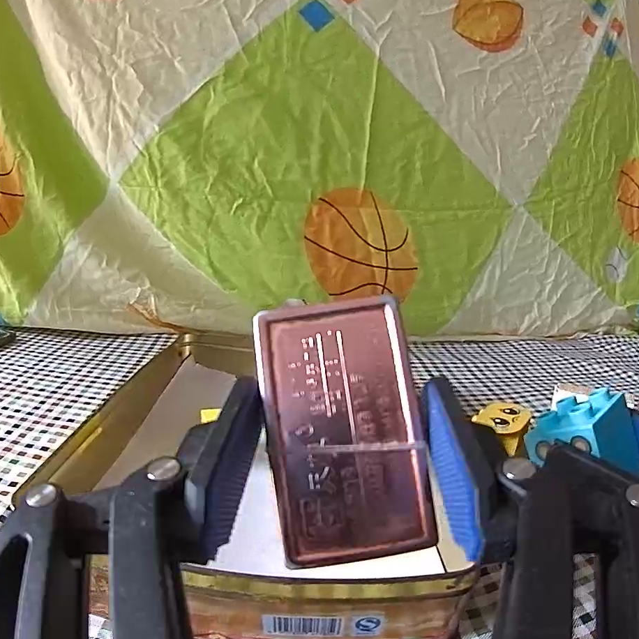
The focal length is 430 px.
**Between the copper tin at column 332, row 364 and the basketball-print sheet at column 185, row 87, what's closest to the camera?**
The copper tin

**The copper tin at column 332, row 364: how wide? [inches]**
Approx. 1.6 inches

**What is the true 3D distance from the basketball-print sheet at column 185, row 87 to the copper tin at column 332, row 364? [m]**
Approx. 0.456 metres

